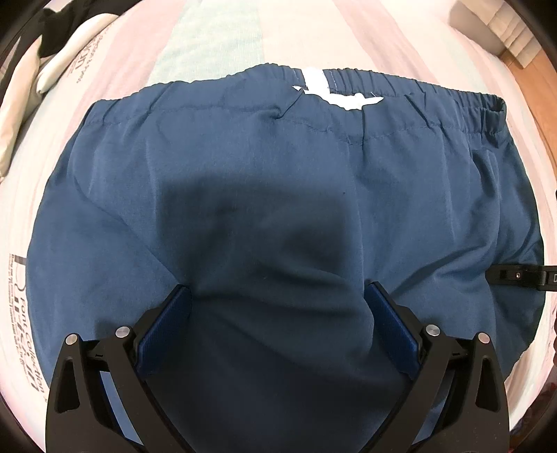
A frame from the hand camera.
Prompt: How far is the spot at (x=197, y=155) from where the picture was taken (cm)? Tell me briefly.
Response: Depth: 11.1 cm.

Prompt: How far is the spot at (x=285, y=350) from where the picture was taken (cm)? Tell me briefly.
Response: Depth: 9.0 cm.

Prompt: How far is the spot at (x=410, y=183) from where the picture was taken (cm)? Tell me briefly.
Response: Depth: 11.1 cm.

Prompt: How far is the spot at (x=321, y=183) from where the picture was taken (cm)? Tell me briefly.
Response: Depth: 10.9 cm.

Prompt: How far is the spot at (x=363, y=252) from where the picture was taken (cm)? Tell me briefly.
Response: Depth: 10.8 cm.

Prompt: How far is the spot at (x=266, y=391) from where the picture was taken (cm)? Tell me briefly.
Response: Depth: 8.2 cm.

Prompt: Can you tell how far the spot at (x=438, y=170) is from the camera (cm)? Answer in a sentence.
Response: The depth is 11.3 cm.

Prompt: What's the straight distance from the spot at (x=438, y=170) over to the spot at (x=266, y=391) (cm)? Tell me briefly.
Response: approx 17.0 cm

